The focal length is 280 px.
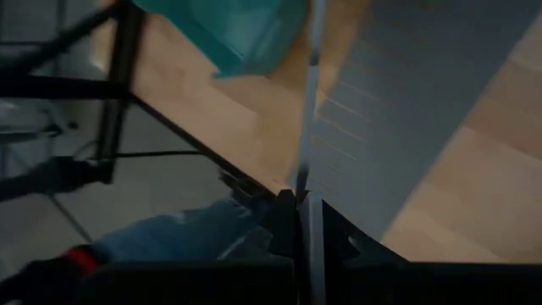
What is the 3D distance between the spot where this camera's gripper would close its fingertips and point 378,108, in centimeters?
34.0

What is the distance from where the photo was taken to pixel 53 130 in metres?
2.26

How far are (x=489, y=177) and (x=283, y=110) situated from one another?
12.27 inches

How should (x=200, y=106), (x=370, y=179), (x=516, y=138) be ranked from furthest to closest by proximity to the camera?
(x=200, y=106)
(x=370, y=179)
(x=516, y=138)

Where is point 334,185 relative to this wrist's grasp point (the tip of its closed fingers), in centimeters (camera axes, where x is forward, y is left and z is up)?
(34.9, -9.2, -3.5)

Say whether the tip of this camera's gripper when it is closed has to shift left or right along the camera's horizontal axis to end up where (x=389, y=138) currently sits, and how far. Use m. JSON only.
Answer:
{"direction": "right", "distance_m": 0.160}

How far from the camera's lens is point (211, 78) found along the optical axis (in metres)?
0.55

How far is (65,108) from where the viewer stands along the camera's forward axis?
7.231ft

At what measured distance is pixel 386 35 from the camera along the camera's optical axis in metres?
0.39

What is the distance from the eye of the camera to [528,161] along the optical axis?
33.0 centimetres

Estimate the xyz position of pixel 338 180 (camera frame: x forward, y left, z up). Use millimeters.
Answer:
(453, -107, -44)

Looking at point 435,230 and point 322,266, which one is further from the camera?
point 435,230

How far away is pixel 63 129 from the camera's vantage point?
2.19 m

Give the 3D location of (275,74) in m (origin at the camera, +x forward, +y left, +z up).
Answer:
(0.479, -0.004, 0.138)

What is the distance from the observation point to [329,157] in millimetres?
454

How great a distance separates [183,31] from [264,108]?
0.19 metres

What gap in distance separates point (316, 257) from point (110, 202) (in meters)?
2.48

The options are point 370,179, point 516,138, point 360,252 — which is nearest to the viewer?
point 360,252

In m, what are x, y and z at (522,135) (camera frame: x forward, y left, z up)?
(0.330, -0.301, 0.022)

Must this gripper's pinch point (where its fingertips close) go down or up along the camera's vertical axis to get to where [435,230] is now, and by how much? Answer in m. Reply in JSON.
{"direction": "down", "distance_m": 0.091}

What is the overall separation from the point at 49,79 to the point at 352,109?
57.6 centimetres

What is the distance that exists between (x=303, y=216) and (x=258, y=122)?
1.425 feet

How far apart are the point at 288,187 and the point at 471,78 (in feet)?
1.03

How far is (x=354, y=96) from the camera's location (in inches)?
16.50

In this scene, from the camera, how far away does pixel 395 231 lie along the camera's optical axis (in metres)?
0.42

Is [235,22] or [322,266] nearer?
[322,266]
